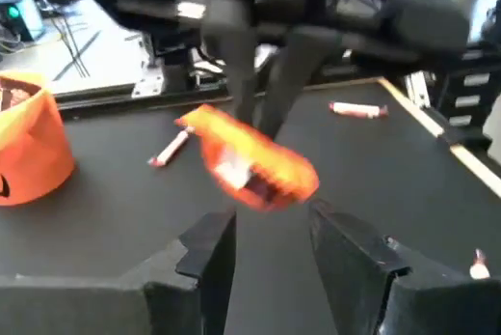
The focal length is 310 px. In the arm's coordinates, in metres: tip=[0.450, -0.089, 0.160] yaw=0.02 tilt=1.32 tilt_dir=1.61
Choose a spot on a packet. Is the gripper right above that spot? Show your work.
Packet: pixel (247, 163)
Spot straight below the gripper: below the picture
Offset right in the picture: about -0.009 m
Offset up in the picture: about 0.018 m
Picture right, in the arm's axes = (cos(yaw), sin(yaw)) = (cos(0.02), sin(0.02)) = (1.000, 0.020)
Picture up, in the arm's axes = (-sin(yaw), cos(yaw)) = (-0.020, 1.000)
Move = offset right * picture right + offset up * picture up = -0.009 * (1.000, 0.020) + 0.018 * (-0.020, 1.000) = (-0.009, 0.018) m
Goal = tip + move = (0.450, -0.089) + (-0.009, 0.018) = (0.441, -0.071) m
Length of the move = sqrt((-0.009)^2 + 0.018^2) = 0.02012 m
Lined up (within 0.02 m)? 0.02012 >= 0.02, so no
